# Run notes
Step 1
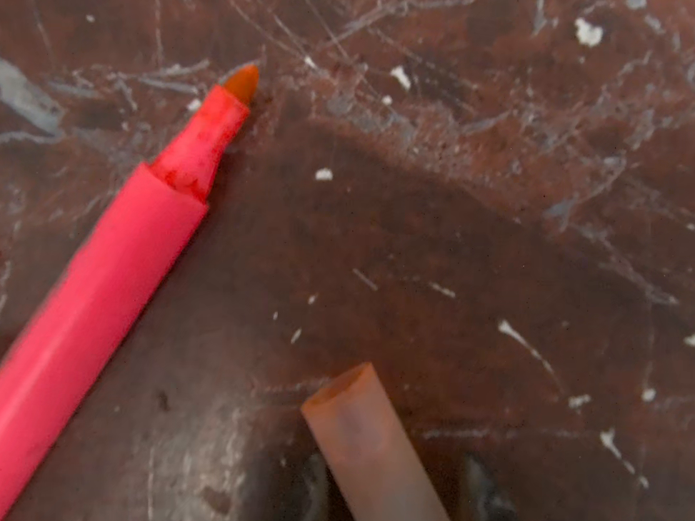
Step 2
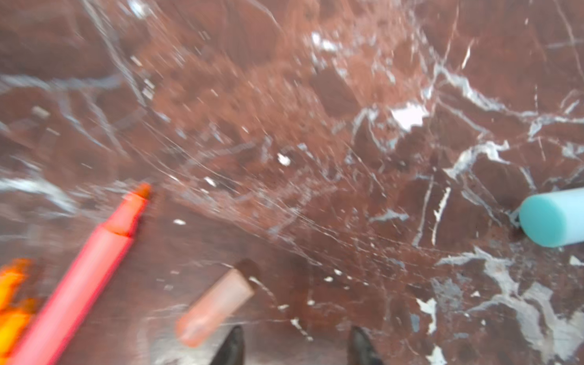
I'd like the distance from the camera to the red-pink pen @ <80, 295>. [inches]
I'd say 4.9 inches.
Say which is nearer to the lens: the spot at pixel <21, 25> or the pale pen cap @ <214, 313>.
Closer: the pale pen cap @ <214, 313>
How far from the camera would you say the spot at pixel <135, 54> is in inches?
The spot at pixel <135, 54> sits about 6.2 inches away.
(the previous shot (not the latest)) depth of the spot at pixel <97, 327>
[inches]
Estimated at 3.7 inches.
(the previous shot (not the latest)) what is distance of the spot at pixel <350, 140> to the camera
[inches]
The spot at pixel <350, 140> sits about 4.0 inches away.
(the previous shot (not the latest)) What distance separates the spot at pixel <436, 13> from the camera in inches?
Roughly 3.9 inches.
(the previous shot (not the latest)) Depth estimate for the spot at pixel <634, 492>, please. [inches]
Estimated at 4.0 inches.
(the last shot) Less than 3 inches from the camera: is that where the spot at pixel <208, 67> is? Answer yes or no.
no
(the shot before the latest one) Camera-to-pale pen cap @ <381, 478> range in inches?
The pale pen cap @ <381, 478> sits about 3.8 inches away.
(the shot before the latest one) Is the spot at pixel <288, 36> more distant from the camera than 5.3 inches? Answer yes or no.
no
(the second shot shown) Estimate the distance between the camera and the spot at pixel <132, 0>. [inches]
The spot at pixel <132, 0> sits about 6.4 inches away.
